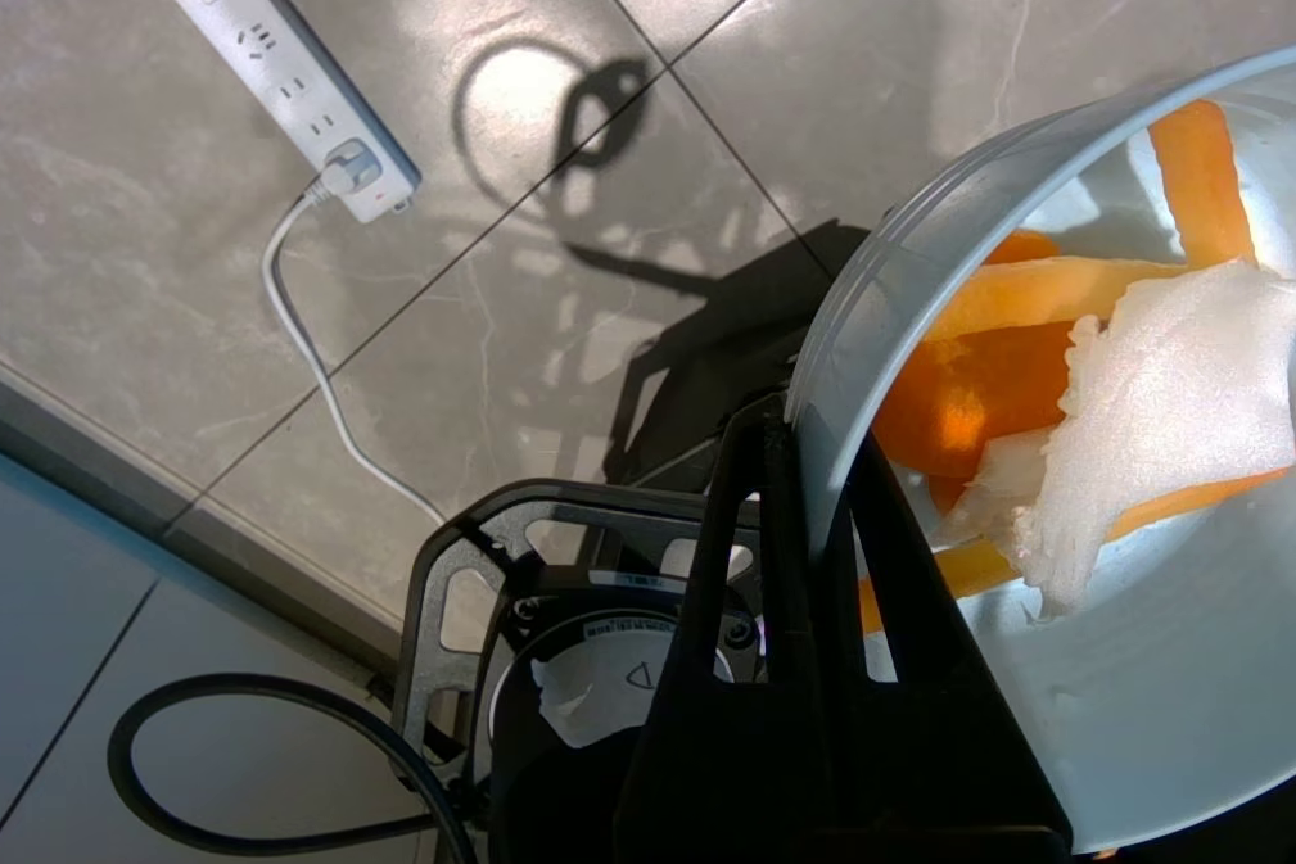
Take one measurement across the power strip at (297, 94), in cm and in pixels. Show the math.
True size ~ 6.2 cm
Edges: (272, 115), (335, 63)
Apparent size = sqrt((335 - 272)**2 + (115 - 63)**2) = 82 px
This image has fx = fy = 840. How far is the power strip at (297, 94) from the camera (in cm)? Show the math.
Depth = focal length * true size / apparent size = 840 * 6.2 / 82 = 63.5 cm
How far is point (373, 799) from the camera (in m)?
0.792
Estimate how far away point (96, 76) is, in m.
0.620
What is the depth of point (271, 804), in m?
0.701
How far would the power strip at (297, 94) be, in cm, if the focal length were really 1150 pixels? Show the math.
Depth = focal length * true size / apparent size = 1150 * 6.2 / 82 = 87.0 cm
